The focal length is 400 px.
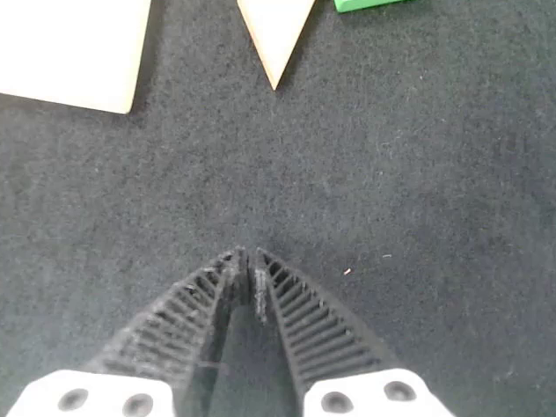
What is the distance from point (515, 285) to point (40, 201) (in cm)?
16.5

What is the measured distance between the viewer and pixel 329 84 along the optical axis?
0.468ft

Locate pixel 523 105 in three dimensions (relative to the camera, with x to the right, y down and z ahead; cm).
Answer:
(9.1, -3.8, 14.9)

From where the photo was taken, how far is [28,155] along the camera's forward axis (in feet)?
0.43

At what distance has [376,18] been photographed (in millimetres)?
146

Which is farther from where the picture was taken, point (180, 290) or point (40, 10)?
point (40, 10)

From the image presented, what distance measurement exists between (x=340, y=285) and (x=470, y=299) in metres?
0.05

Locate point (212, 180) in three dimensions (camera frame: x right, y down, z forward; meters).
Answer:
(-0.022, -0.009, 0.136)

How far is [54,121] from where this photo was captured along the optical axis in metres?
0.13

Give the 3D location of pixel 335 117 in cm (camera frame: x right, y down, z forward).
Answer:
(2.0, -3.2, 14.2)

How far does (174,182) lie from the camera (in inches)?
5.30

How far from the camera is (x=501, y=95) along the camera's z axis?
0.486ft

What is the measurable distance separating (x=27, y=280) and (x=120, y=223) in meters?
0.04

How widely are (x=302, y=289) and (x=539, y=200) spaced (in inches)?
3.85

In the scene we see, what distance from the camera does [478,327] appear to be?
0.461 ft

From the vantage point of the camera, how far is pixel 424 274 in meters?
0.14

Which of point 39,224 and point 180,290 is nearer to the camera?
point 180,290

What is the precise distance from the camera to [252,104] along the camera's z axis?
0.460ft

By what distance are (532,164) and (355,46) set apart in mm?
77

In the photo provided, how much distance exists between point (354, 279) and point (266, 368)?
42 millimetres
